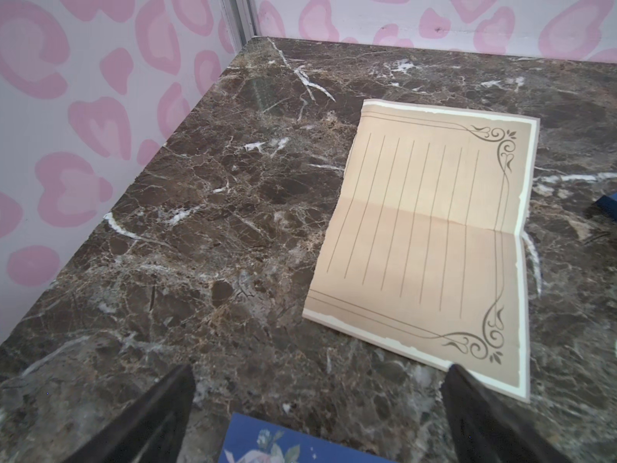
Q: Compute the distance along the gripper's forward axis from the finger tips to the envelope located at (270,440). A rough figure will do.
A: About 1 cm.
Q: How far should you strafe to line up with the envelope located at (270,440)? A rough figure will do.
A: Approximately 2 cm left.
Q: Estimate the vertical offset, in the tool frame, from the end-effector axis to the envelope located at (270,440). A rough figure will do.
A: Move 6 cm down.
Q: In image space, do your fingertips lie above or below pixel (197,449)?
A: In the photo, the fingertips are above pixel (197,449).
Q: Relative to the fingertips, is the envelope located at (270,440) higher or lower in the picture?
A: The envelope located at (270,440) is lower in the picture.
